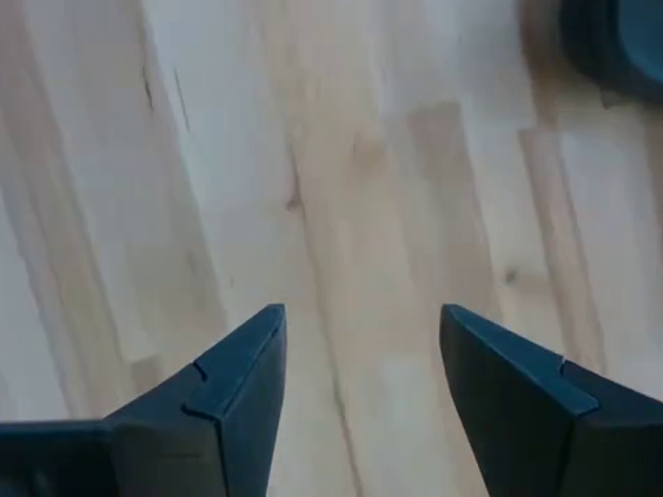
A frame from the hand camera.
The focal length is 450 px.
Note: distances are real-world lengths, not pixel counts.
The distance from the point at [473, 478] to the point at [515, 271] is 10.8 centimeters.
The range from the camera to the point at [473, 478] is 22.8 centimeters.
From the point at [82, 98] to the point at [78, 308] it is 8.3 centimeters.
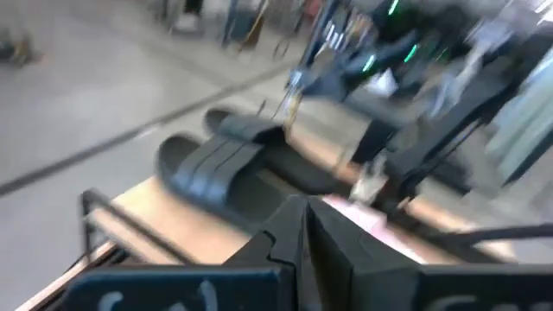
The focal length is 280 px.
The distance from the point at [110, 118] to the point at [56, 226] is 99.1 centimeters.
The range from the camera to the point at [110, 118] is 205.5 centimeters.
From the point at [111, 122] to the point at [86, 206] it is 205.1 centimeters.
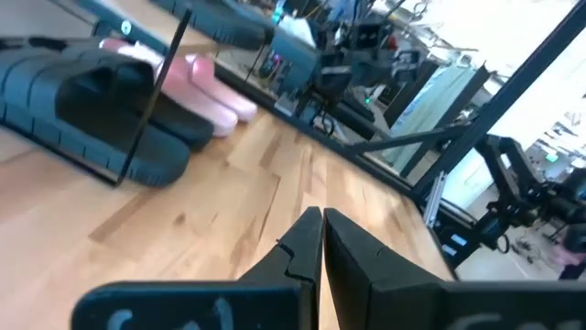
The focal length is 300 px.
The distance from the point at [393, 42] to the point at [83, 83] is 44.1 centimeters.
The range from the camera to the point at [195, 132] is 39.1 centimeters.
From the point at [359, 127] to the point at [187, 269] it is 79.5 centimeters.
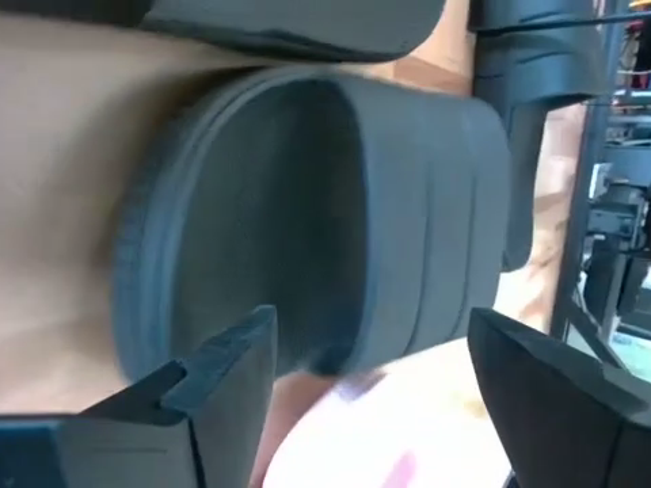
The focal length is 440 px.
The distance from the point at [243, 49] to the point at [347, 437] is 17.1 centimeters.
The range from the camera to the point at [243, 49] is 12.6 centimeters.
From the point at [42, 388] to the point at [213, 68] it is 9.1 centimeters.
